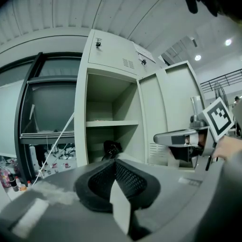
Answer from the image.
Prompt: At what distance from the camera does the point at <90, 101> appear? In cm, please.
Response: 58.0 centimetres

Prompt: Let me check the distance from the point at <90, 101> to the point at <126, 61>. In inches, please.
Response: 16.7 inches

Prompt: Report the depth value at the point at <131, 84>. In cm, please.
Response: 39.1 centimetres

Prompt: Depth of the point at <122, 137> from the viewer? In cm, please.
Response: 50.4 centimetres

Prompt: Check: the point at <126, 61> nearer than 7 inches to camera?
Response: no

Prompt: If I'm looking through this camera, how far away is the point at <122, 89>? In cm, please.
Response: 42.2 centimetres

